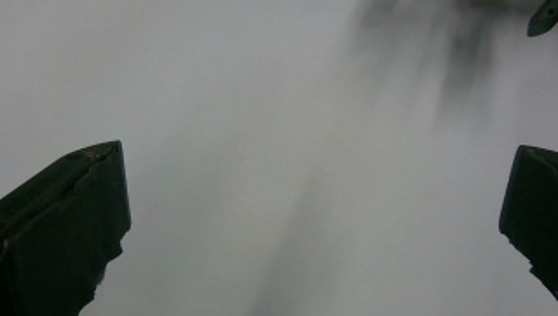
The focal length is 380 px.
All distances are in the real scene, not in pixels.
> Please compute the straight-line distance between pixel [272, 315] and pixel [224, 114]. A rough figure will do. Tell me briefly.
That's roughly 13cm.
> camera to pixel [224, 114] distance pls
A rough figure will do. Tell me briefly.
The depth is 27cm.
> Give the depth of pixel [534, 226] relative to the camera. A rough figure will do. Tell me briefly.
Estimated at 8cm.
> How much distance separates the camera from pixel [203, 2]? A rough figure will do. Tell me briefly.
About 32cm.
> Tell me how far into the scene pixel [272, 315] sits, measured from the camera. A rough figure will do. Tell me briefly.
Depth: 20cm.
> Estimate the camera's range to pixel [159, 166]. A rough figure will do. Tell me briefly.
That's 24cm.
